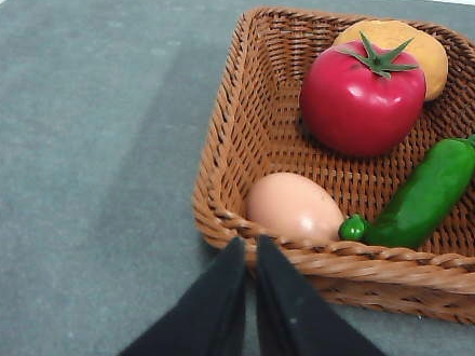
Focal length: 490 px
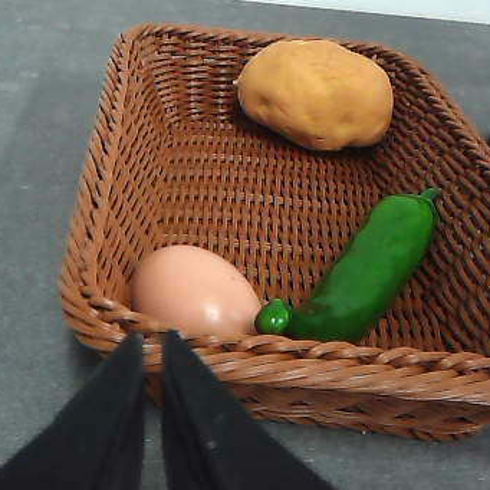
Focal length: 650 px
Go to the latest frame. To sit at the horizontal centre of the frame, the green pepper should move left.
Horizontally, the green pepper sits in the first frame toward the right.
